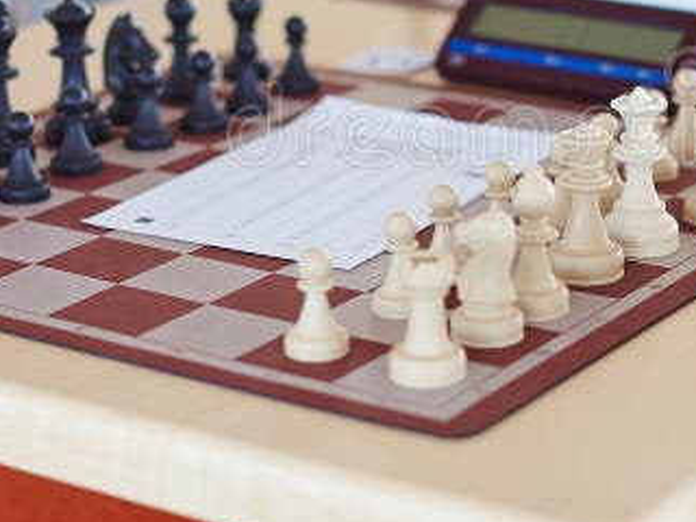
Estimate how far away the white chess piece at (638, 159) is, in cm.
127.4
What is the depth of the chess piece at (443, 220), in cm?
116.6
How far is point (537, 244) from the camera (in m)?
1.17
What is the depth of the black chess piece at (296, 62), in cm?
160.6
